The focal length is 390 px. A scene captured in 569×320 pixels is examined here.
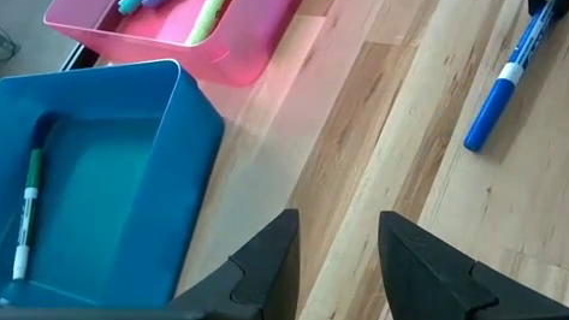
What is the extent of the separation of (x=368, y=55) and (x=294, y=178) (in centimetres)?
10.8

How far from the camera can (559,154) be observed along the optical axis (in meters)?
0.203

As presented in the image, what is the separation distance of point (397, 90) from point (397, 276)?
0.658 ft

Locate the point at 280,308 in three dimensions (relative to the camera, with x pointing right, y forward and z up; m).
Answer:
(-0.001, 0.071, -0.027)

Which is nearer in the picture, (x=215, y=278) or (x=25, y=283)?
(x=215, y=278)

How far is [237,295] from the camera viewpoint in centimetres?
6.1

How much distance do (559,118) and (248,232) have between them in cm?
20.7

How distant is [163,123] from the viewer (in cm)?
25.9

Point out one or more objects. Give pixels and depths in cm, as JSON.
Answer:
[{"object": "blue tray", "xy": [104, 201], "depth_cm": 35.6}]

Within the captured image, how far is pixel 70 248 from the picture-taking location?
1.153ft

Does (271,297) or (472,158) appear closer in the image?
(271,297)

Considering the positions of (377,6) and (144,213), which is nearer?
(144,213)

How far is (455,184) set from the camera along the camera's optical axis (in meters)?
0.223

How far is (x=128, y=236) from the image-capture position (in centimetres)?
24.2

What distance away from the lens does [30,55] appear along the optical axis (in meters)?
2.473

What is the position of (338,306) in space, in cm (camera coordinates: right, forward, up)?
(3.2, 22.6, -8.6)

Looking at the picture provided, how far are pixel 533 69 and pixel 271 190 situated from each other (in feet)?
0.613

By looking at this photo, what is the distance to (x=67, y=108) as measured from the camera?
412 mm
